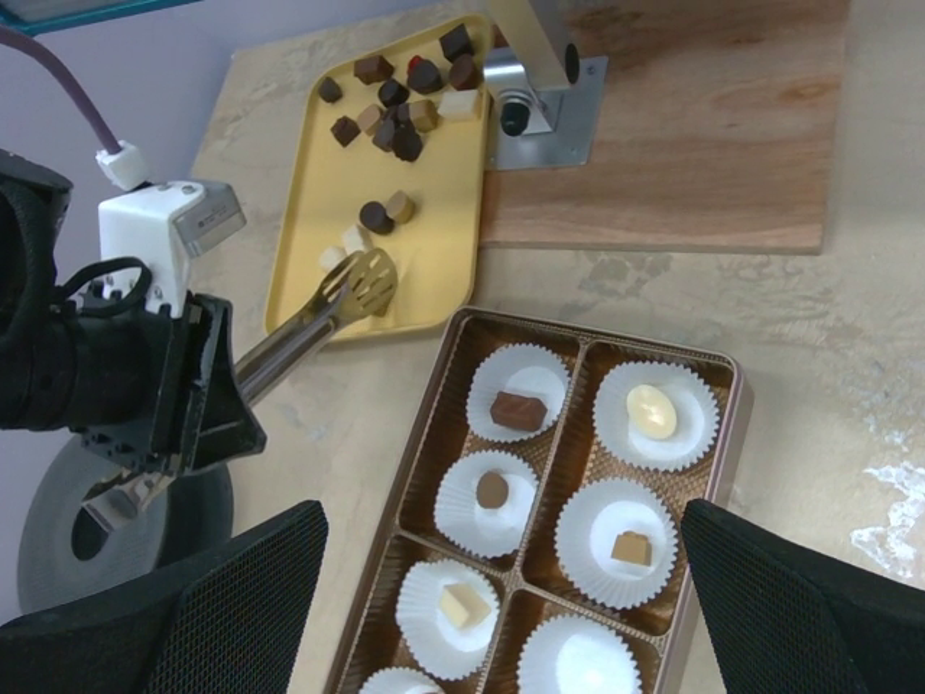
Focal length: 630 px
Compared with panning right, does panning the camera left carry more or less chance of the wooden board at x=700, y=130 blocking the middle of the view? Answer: Less.
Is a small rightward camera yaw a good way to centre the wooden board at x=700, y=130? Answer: Yes.
